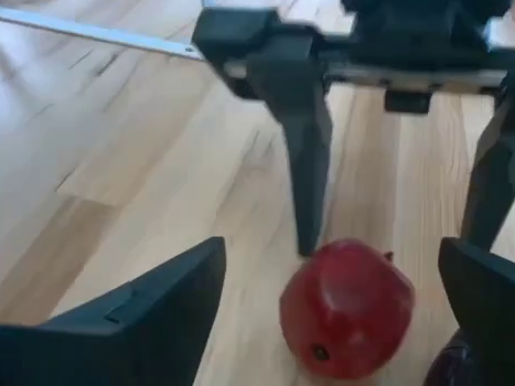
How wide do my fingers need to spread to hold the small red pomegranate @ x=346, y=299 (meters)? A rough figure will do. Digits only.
0.04
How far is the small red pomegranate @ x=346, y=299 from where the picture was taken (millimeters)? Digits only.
109
